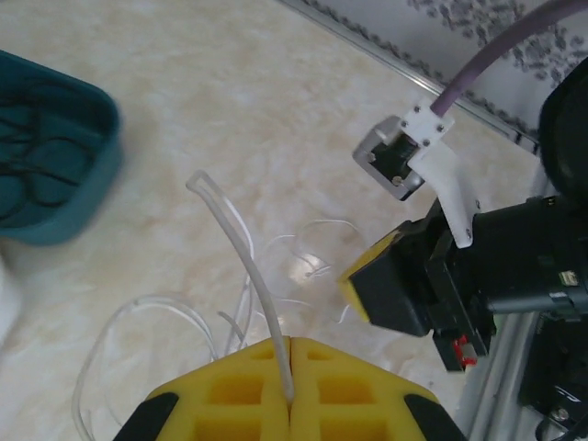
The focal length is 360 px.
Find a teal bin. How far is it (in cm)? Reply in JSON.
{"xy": [60, 123], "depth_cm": 38.8}
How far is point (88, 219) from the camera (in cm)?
34.9
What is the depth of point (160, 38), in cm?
47.0
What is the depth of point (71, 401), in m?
0.30
